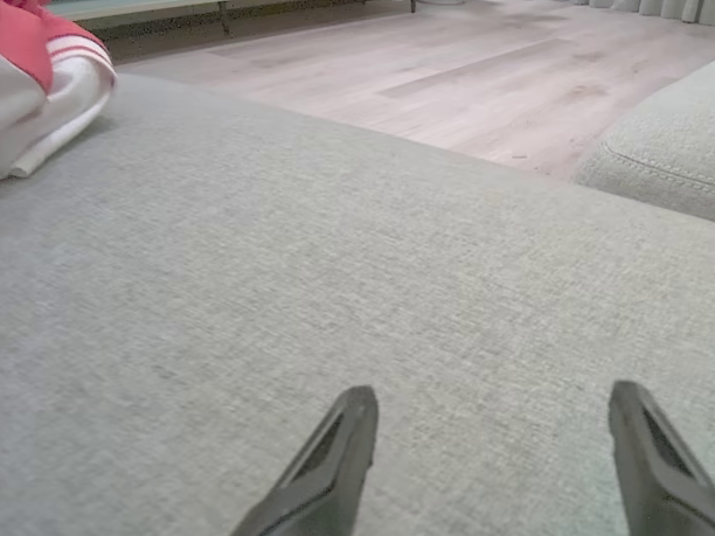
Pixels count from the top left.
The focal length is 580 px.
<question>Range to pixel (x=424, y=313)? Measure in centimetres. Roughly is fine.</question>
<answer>17 centimetres</answer>
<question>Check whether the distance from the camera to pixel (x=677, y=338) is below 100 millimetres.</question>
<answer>nope</answer>
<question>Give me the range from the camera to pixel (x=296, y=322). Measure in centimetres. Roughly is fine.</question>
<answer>17 centimetres</answer>
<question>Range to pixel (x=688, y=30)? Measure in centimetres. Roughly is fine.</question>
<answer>276 centimetres</answer>
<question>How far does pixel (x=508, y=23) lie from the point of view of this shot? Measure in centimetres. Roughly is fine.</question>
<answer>275 centimetres</answer>
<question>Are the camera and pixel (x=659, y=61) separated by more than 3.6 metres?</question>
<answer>nope</answer>
